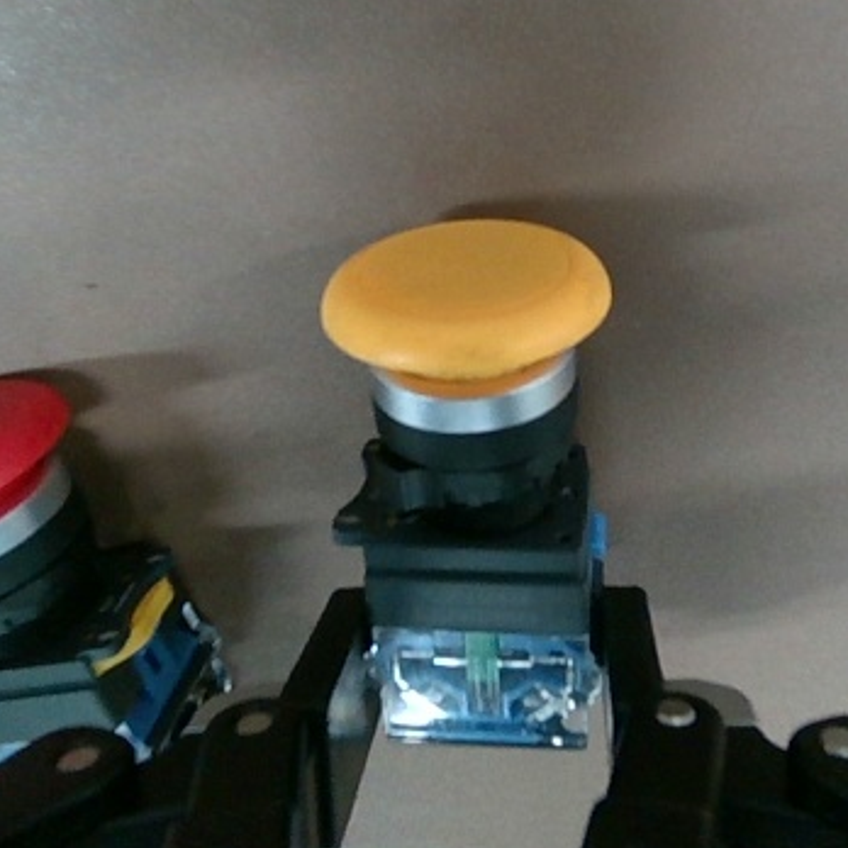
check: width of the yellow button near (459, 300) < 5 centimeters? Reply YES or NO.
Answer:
YES
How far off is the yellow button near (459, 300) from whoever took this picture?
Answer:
Approximately 12.7 centimeters
